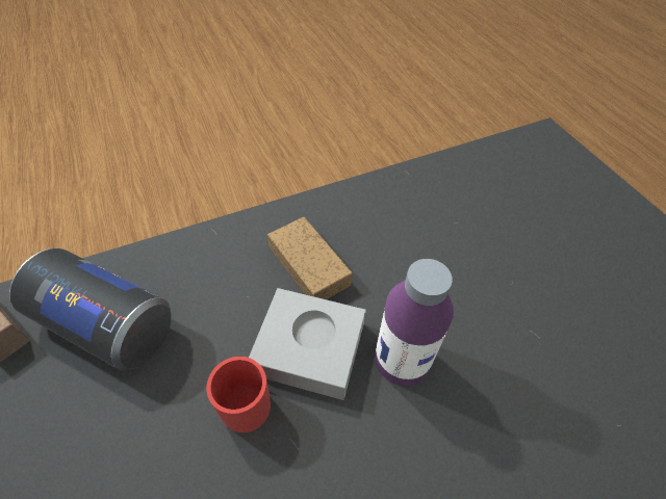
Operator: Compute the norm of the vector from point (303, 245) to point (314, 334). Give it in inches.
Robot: 3.8
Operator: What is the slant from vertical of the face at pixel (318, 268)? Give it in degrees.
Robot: 90
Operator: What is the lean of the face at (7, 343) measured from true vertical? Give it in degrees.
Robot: 0
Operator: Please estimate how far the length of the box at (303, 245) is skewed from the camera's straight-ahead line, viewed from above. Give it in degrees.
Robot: 36
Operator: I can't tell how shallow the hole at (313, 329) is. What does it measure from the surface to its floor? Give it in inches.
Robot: 0.3
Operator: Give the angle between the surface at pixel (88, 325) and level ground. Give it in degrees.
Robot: 39
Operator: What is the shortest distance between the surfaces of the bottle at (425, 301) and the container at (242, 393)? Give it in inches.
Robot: 3.8
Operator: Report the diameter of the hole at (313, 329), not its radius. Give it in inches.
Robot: 1.5
